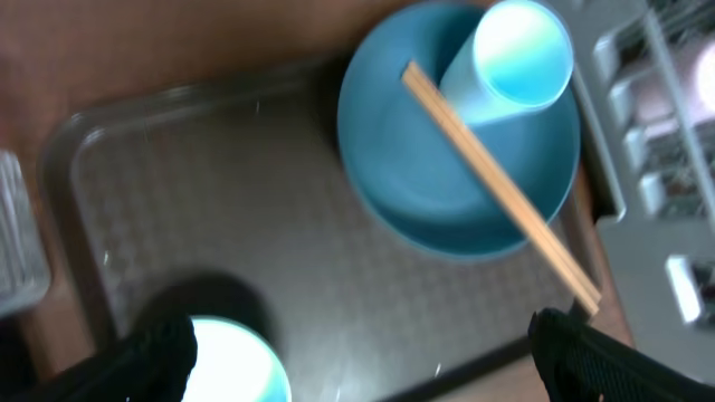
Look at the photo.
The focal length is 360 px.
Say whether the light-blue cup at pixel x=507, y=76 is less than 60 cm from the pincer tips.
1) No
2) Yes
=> 2)
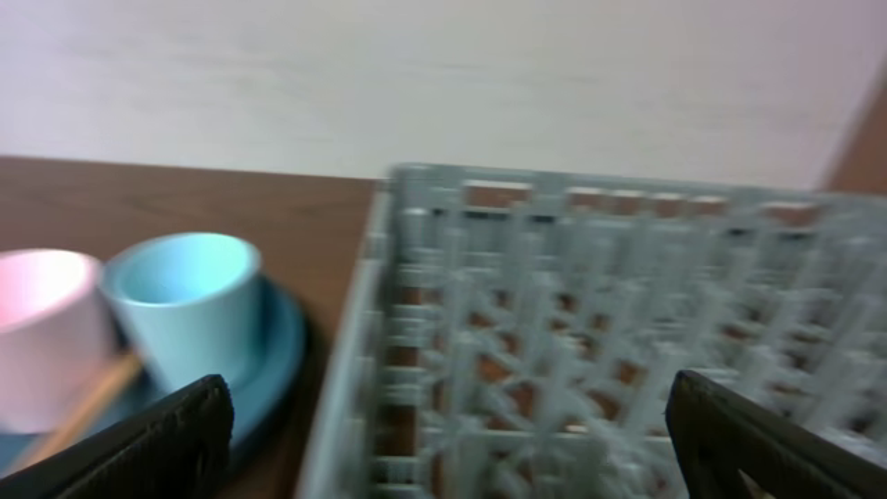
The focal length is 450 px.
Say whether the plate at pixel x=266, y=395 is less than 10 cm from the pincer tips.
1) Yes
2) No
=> 2)
